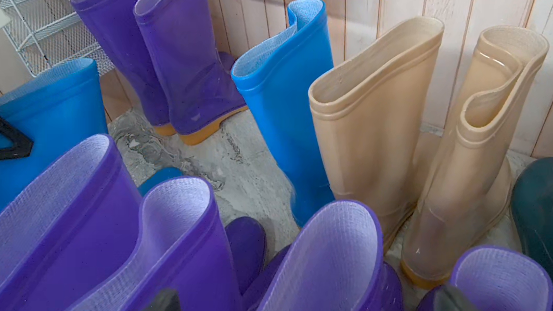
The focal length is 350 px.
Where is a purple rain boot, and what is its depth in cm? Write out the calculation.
Position in the image: (171, 8)
Edges: (154, 66), (215, 46)
Size in the image = sqrt((215 - 154)^2 + (66 - 46)^2) = 64 px
Real size: about 9.9 cm
Depth = focal length * real size / size in the image = 350 * 9.9 / 64 = 54.1 cm
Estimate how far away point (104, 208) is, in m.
0.242
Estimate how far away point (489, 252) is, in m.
0.181
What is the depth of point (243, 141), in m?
0.673
